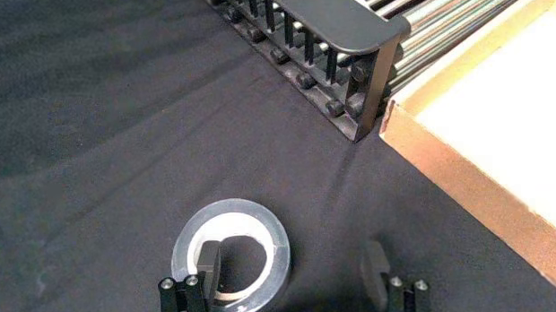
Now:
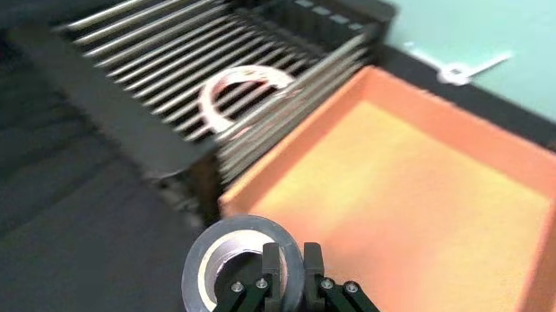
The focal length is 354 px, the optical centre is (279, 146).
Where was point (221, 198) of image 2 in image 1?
[390, 99]
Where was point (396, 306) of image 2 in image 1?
out of view
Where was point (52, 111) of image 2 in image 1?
[187, 3]
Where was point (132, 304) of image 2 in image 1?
[278, 201]
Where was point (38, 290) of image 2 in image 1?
[185, 173]
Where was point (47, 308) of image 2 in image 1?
[195, 191]
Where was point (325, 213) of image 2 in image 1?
[499, 137]
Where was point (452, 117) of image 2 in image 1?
out of view
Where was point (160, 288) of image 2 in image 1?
[308, 189]
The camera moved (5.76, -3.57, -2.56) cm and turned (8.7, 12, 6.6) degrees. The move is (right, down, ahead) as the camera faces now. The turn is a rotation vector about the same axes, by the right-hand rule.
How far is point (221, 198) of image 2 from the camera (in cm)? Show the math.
In image 1: (390, 99)
Lens distortion: small
Without the rotation = (390, 99) rotated by (-8.7, -12, -6.6) degrees = (309, 146)
Shift in x = 309 - 221 = 88 px
Pixels from centre = 309 - 279 = 30 px
Depth = (focal length * move right - pixels from centre * move ahead) / shift = (354 * 5.76 - 30 * (-2.56)) / 88 = (2039.04 - (-76.8)) / 88 = 2115.84 / 88 = 24.0 cm
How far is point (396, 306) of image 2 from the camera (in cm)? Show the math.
In image 1: out of view, so can't triangulate
Estimated depth ~ 23.3 cm
